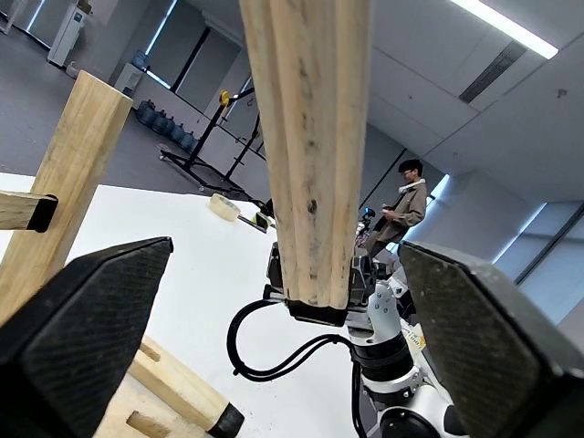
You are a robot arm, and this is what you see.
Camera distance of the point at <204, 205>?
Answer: Approximately 94.2 cm
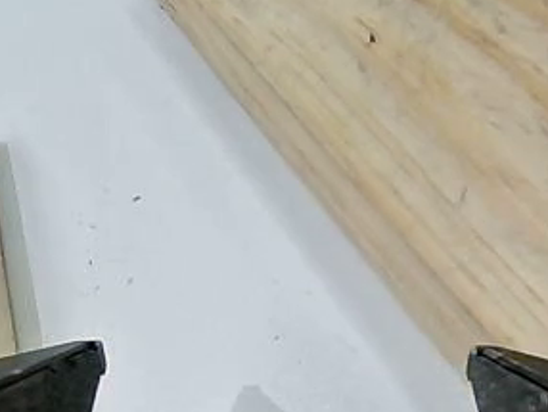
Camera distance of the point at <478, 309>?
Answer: Approximately 10.3 cm
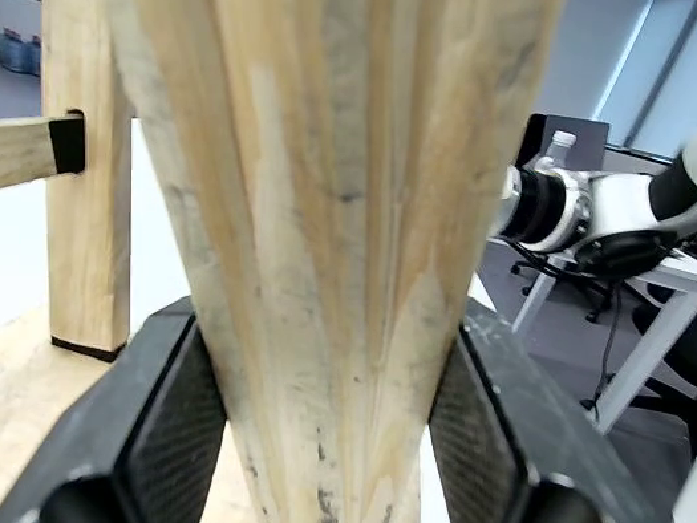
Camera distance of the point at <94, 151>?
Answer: Approximately 20.6 cm
